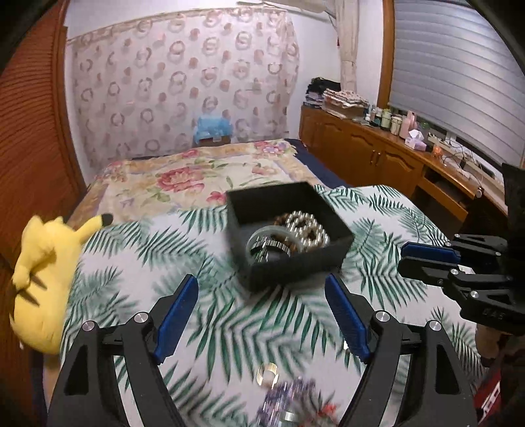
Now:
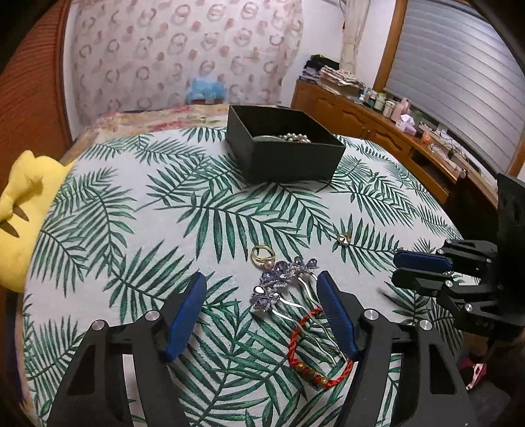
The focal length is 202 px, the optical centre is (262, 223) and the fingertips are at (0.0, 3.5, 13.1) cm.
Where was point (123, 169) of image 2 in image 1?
[128, 273]
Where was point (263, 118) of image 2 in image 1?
[264, 200]
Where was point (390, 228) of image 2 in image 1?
[402, 311]
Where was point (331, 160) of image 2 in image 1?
[339, 252]
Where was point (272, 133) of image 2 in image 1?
[276, 214]
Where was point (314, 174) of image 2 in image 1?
[321, 268]
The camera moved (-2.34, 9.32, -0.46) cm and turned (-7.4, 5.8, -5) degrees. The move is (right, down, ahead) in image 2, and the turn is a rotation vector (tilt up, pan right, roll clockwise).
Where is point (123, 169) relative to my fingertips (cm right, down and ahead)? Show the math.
Match in image 1: (128, 273)
Lens distortion: too large to triangulate
Depth ≈ 21.4 cm
Right of the camera ≈ -18.3 cm
Down from the camera ≈ -7.1 cm
From the fingertips = (right, down, depth) − fingertips = (-18.3, -7.1, 21.4) − (0.0, 3.5, 13.1) = (-18.3, -10.6, 8.3) cm
Between the fingers? no
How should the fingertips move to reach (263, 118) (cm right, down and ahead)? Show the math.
Match in image 1: (264, 200)
Lens distortion: too large to triangulate
Depth ≈ 29.1 cm
Right of the camera ≈ 0.2 cm
Down from the camera ≈ -16.6 cm
From the fingertips = (right, down, depth) − fingertips = (0.2, -16.6, 29.1) − (0.0, 3.5, 13.1) = (0.2, -20.1, 16.0) cm
Between the fingers? no
